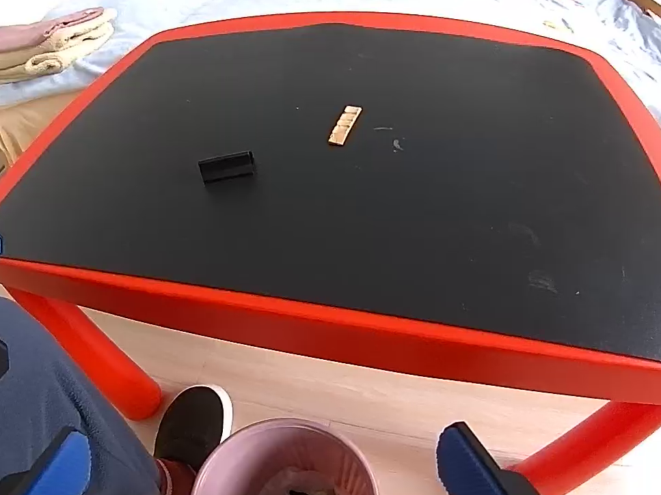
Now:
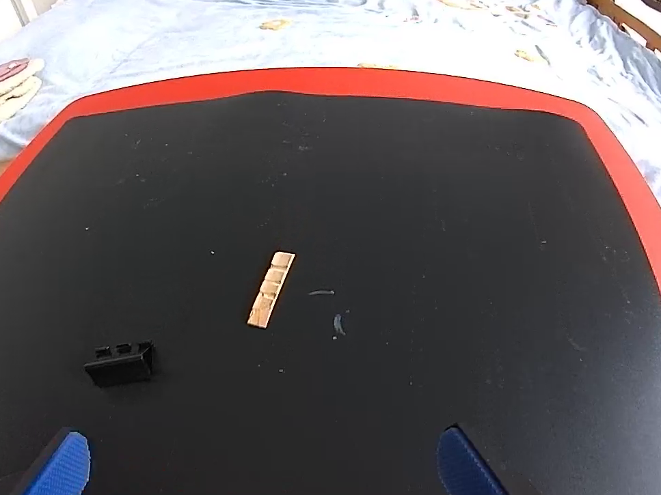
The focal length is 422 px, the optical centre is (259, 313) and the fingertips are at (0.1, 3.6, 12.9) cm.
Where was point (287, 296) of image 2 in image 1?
[358, 128]
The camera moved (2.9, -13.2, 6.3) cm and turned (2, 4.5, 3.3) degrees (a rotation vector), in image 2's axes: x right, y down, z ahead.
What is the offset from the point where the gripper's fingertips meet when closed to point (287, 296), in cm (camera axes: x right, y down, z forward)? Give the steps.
Same point in image 1: (358, 128)
Lens distortion: too large to triangulate
Depth ≈ 26.3 cm
Right of the camera = (x - centre x) × depth / focal length = (287 - 259) × 26.3 / 422 = 1.7 cm
Down from the camera = (y - centre y) × depth / focal length = (296 - 313) × 26.3 / 422 = -1.1 cm
Offset = (right, down, depth) - fingertips = (1.7, -1.1, 26.3) - (0.1, 3.6, 12.9) = (1.6, -4.7, 13.4) cm
Between the fingers? no
